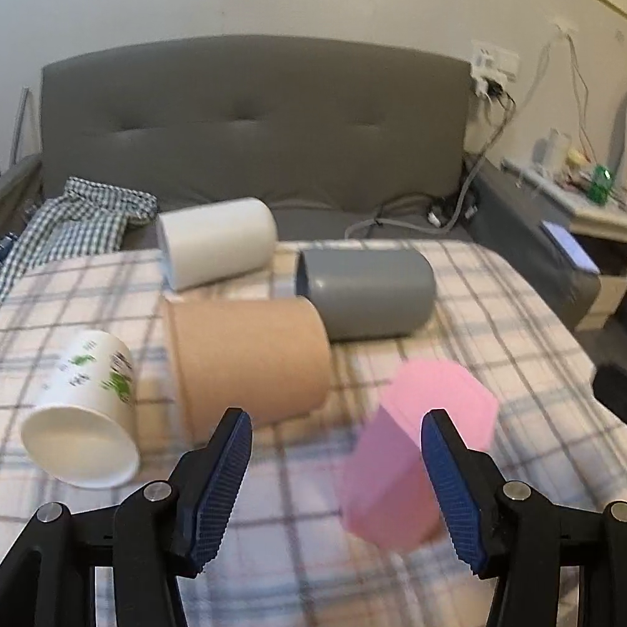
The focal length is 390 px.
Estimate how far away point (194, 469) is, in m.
0.081
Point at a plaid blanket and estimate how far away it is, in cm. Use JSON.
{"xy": [298, 603], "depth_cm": 15.3}
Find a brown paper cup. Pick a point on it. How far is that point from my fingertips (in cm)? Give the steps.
Where the fingertips would meet: at (334, 419), depth ≈ 13.1 cm
Brown paper cup: at (260, 358), depth ≈ 19.2 cm
Forward = object depth − fingertip depth = 19.2 − 13.1 = 6.1 cm
Right of the fingertips ≈ -3.7 cm
Down from the fingertips ≈ -1.5 cm
Straight-line distance = √(forward² + right² + down²) = √(6.1² + (-3.7)² + (-1.5)²) = 7.3 cm
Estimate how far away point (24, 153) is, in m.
0.767
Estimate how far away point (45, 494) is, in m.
0.168
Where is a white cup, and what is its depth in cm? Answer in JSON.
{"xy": [76, 457], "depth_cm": 18.0}
